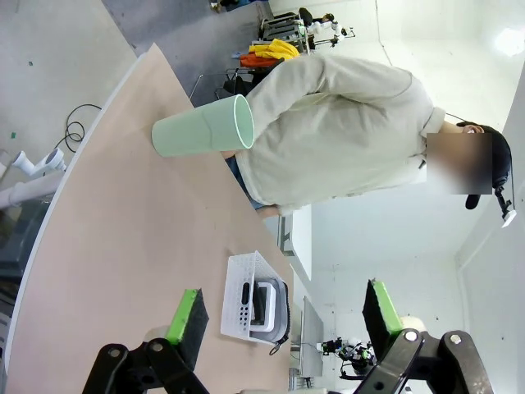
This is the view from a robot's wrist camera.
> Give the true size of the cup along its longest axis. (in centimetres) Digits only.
17.5
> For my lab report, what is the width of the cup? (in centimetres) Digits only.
7.3
